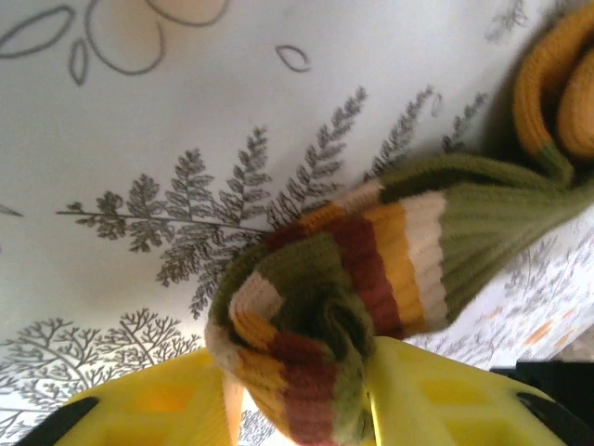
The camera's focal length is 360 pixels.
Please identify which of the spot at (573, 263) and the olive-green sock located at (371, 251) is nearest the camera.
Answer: The olive-green sock located at (371, 251)
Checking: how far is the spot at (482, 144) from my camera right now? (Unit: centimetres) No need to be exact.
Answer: 10 cm
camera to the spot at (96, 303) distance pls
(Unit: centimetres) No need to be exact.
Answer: 7 cm
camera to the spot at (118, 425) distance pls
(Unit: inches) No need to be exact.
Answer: 2 in
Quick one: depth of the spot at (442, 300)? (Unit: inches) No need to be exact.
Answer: 5 in
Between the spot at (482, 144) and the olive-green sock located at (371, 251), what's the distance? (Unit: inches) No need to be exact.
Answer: 2 in
